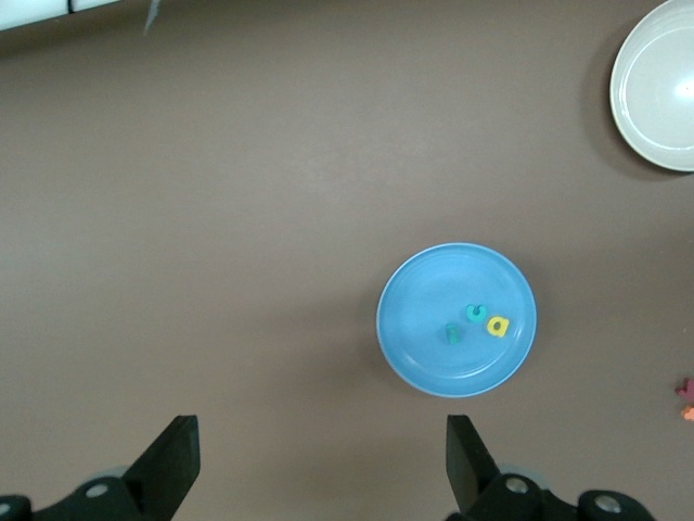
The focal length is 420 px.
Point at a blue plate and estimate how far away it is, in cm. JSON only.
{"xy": [457, 317], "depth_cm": 54.1}
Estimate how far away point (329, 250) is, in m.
0.544
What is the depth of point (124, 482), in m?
0.111
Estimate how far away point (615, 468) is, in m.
0.556
